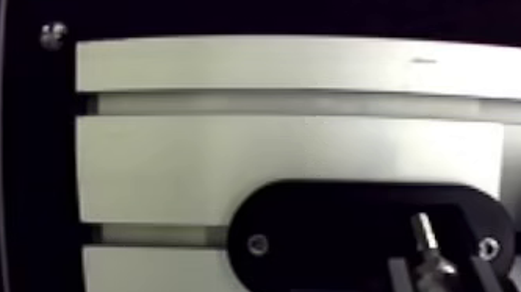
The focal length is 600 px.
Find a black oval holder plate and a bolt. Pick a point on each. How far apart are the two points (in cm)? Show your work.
Black oval holder plate: at (318, 231), depth ~ 20.8 cm
Bolt: at (257, 241), depth ~ 20.8 cm
Offset across the image ~ 2.1 cm
Depth offset = 20.8 - 20.8 = 0.0 cm
Distance = sqrt(offset across the image**2 + depth offset**2) = sqrt(2.1**2 + 0.0**2) = 2.1 cm
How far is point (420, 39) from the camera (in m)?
0.21
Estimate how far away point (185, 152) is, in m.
0.21
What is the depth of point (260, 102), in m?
0.22
